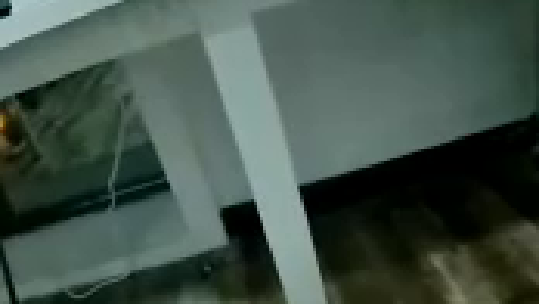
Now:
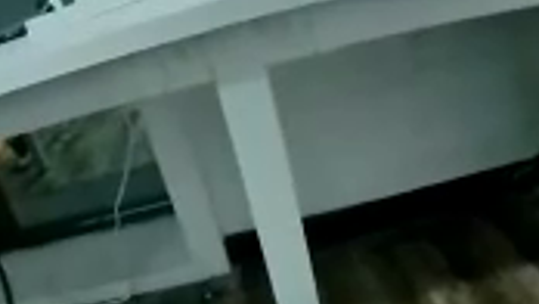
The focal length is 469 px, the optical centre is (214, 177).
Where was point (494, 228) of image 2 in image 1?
[489, 189]
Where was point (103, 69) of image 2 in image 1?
[87, 26]
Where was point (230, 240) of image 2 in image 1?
[227, 212]
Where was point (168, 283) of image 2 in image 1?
[167, 259]
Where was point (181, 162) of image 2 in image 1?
[174, 138]
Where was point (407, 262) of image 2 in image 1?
[405, 226]
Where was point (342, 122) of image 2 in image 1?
[333, 88]
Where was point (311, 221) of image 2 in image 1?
[308, 189]
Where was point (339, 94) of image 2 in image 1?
[329, 60]
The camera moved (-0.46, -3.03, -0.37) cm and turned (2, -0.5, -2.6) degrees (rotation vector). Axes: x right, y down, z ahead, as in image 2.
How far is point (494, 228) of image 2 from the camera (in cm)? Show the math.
Same point in image 1: (489, 189)
Lens distortion: too large to triangulate
Depth ≈ 113.7 cm
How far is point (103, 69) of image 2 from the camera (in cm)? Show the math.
Same point in image 1: (87, 26)
Lens distortion: too large to triangulate
Depth ≈ 42.5 cm
